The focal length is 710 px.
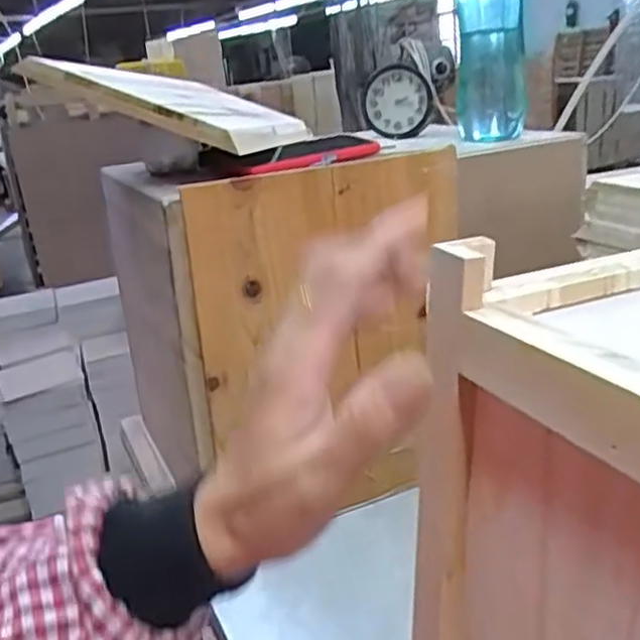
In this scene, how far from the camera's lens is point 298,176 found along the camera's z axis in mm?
631

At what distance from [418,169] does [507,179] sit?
122mm

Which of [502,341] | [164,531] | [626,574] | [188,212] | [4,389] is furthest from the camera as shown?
[4,389]

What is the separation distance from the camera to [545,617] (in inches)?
10.42

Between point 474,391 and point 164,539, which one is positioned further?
point 164,539

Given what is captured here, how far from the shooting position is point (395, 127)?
92.6cm

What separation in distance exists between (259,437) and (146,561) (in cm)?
8.6

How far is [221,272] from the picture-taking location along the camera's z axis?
2.149 ft

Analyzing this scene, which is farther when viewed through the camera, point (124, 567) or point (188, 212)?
point (188, 212)

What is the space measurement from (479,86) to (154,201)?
41.9 cm

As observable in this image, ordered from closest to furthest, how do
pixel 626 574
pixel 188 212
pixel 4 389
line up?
pixel 626 574
pixel 188 212
pixel 4 389

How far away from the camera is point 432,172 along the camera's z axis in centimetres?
70.9

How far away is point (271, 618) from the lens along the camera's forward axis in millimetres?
630

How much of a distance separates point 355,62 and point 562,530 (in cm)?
177.8

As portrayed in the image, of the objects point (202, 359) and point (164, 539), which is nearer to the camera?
point (164, 539)

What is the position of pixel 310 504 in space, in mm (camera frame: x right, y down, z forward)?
(-3, 68, 267)

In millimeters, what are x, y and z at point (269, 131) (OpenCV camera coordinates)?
(-57, -212, 788)

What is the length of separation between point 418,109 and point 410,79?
4.0 centimetres

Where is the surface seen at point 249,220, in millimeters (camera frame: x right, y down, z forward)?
(-64, -91, 639)

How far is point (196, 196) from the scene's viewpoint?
618 millimetres

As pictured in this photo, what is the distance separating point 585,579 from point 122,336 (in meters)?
1.848

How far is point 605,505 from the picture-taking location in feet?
0.729

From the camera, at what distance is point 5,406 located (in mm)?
1609
